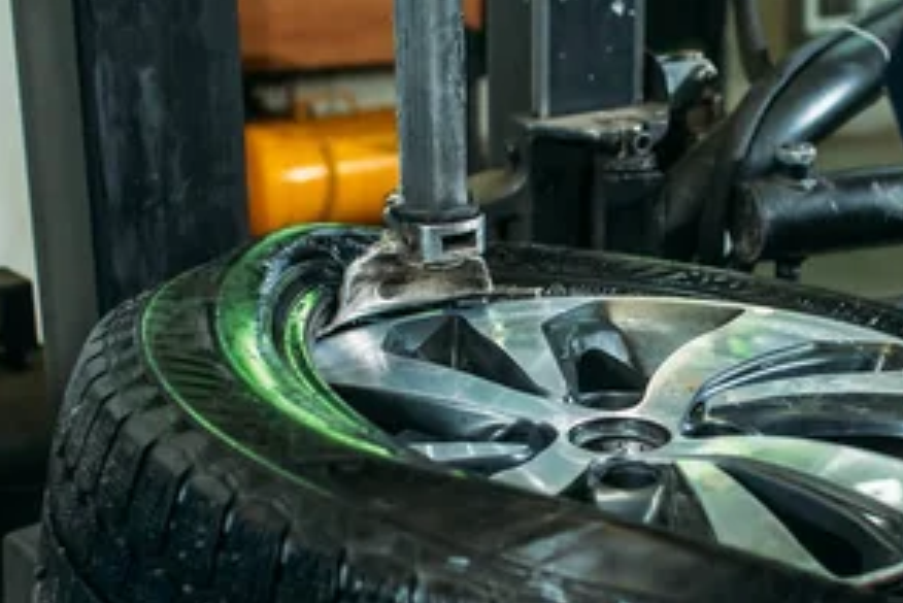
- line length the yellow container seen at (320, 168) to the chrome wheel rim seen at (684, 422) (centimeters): 227.3
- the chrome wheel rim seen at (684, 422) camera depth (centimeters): 182.5
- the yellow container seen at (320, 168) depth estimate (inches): 157.4
